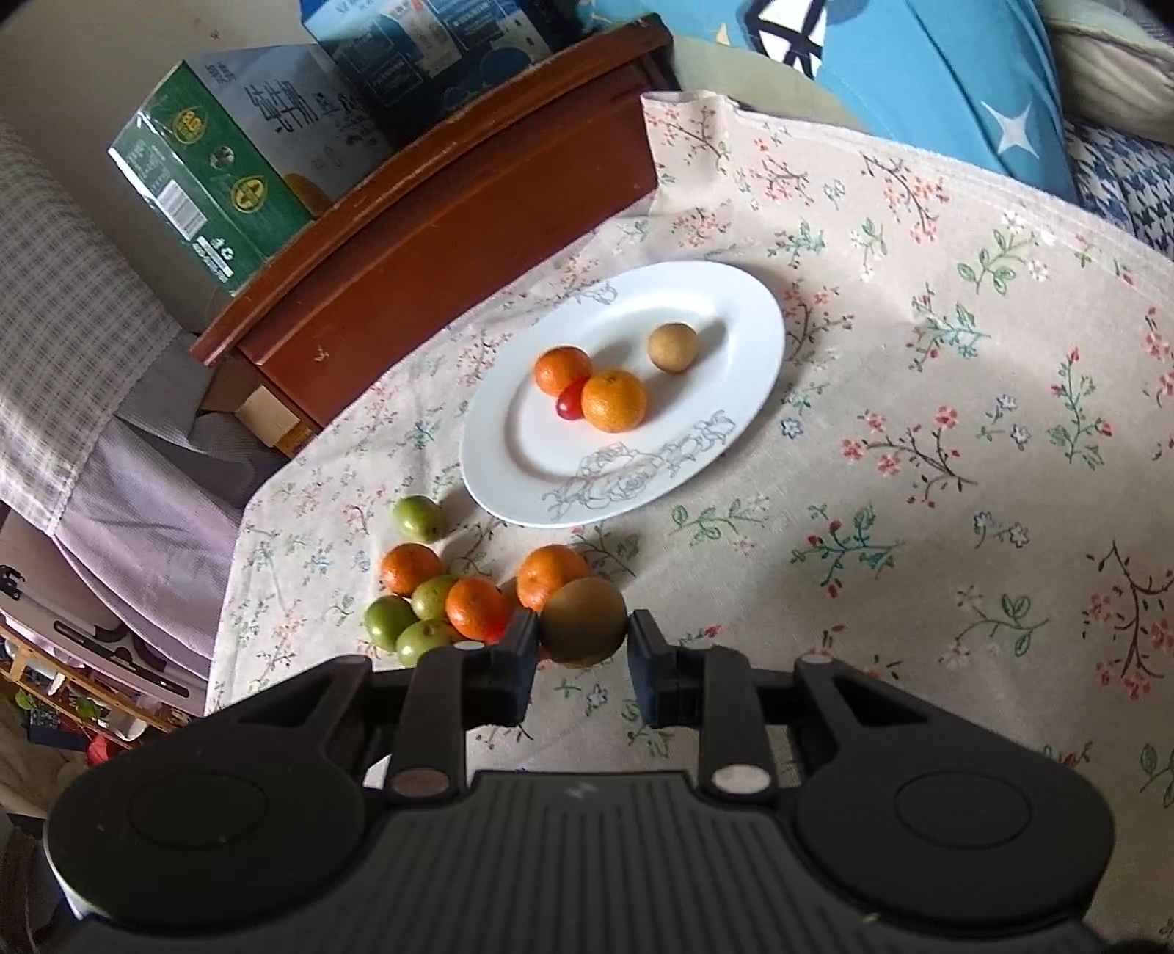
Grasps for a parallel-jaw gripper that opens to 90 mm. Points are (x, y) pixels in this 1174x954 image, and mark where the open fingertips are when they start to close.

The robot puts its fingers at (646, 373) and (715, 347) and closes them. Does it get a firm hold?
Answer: Yes

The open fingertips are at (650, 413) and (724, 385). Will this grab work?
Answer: No

